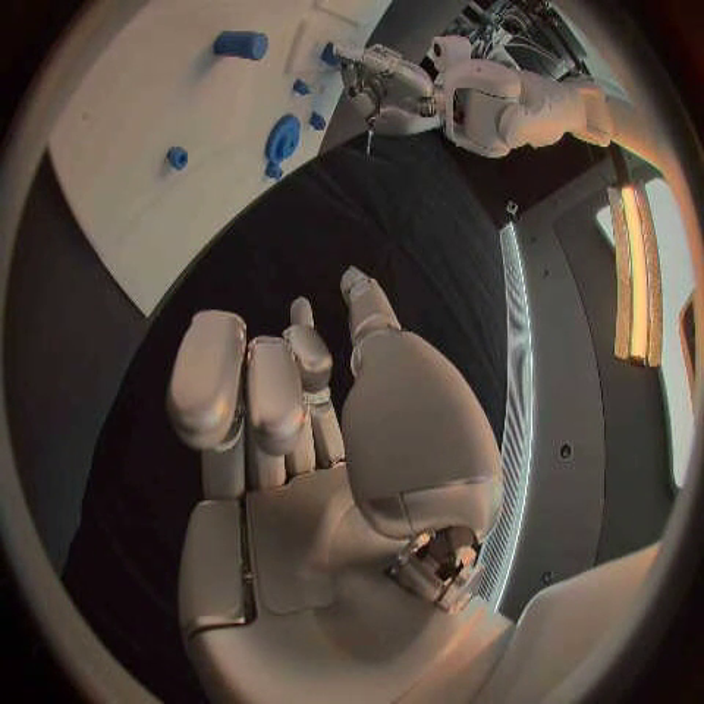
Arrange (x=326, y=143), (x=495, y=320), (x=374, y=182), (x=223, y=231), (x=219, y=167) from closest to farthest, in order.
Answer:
(x=219, y=167) → (x=223, y=231) → (x=326, y=143) → (x=374, y=182) → (x=495, y=320)

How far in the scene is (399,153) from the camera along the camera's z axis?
1.204m

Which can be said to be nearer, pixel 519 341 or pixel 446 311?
pixel 446 311

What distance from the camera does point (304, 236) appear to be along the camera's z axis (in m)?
0.654

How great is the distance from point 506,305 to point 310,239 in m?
1.873

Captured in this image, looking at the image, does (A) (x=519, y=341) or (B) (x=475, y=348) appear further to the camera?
(A) (x=519, y=341)

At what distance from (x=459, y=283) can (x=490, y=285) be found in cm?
59.9

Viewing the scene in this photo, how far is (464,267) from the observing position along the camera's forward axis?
1.209m

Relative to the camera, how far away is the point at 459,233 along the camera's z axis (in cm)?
131.8

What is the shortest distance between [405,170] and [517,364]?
4.957ft

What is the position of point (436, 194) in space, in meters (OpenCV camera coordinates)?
(0.710, -1.008, 1.302)

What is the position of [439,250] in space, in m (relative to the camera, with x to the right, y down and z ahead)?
(0.566, -0.502, 1.086)

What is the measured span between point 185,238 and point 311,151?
279 mm

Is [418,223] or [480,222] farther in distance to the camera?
[480,222]

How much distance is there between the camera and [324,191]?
75.0 cm

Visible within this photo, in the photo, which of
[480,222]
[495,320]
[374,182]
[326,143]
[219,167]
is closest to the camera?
[219,167]

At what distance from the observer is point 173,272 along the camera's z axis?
176 millimetres

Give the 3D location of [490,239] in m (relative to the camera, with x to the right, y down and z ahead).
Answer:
(1.618, -1.012, 1.758)

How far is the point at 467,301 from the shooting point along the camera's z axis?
111.9 cm

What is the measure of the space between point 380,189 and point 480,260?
1069 millimetres

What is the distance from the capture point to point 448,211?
1.316m

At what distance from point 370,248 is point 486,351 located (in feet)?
3.101

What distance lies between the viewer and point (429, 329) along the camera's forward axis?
0.874m
